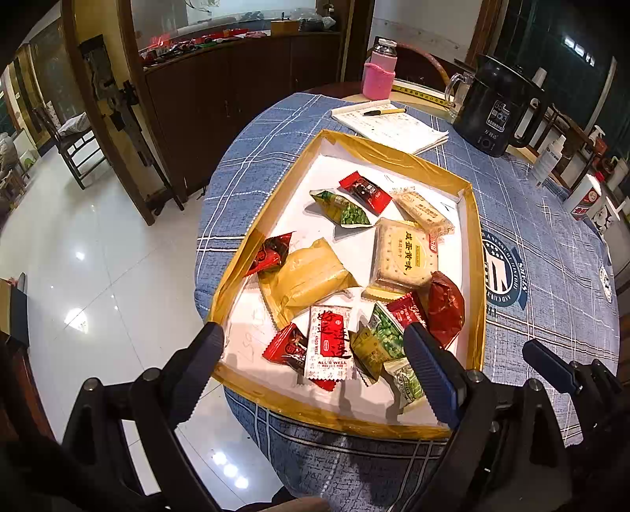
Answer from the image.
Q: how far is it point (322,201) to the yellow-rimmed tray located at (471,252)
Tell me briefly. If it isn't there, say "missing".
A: Best guess: 18.5 cm.
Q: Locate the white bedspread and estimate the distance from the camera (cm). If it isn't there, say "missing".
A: missing
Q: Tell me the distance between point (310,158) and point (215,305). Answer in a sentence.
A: It's about 22.3 cm.
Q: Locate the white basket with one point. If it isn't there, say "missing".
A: missing
